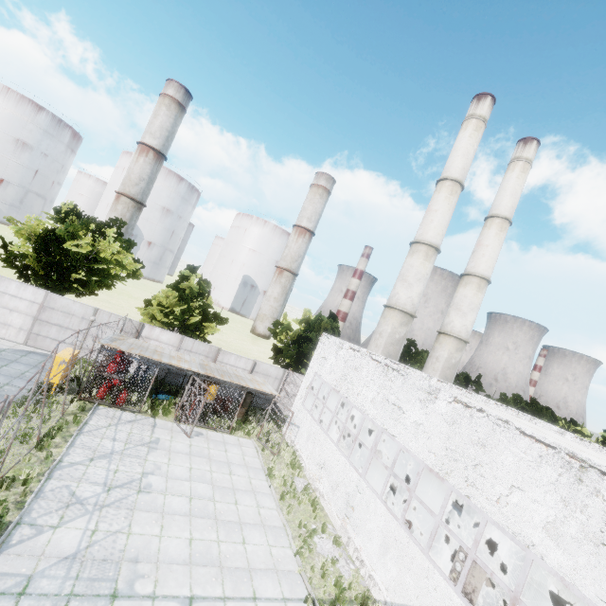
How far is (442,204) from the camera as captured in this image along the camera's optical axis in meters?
26.4

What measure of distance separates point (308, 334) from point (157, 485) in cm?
1895

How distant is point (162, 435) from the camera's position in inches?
623

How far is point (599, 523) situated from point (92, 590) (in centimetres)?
1248

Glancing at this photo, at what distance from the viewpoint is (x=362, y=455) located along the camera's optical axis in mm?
23688

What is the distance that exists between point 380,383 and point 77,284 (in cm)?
2264

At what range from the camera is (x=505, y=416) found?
24328mm

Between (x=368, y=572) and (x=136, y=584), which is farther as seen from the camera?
(x=368, y=572)

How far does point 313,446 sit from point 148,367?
38.7 ft

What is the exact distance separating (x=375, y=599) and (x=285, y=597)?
12.2 feet

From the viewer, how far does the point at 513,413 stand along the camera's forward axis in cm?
3094

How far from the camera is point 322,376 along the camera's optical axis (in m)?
20.3

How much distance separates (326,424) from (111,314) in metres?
17.4

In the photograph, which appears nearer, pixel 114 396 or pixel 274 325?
pixel 114 396

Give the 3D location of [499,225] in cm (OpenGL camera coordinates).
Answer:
(1881, 739, -2902)

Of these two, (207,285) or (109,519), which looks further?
(207,285)

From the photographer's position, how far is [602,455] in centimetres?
2514

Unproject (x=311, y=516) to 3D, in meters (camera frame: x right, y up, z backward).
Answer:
(0.42, -10.05, -14.26)

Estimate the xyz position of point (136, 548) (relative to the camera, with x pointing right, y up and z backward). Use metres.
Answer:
(-5.11, -7.55, -9.31)

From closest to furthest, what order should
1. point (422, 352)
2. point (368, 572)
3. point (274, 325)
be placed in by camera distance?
point (368, 572) → point (274, 325) → point (422, 352)

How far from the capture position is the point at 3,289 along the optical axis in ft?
61.4

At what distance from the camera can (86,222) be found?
21672 millimetres

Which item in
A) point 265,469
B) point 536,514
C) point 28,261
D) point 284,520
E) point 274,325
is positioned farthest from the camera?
point 274,325
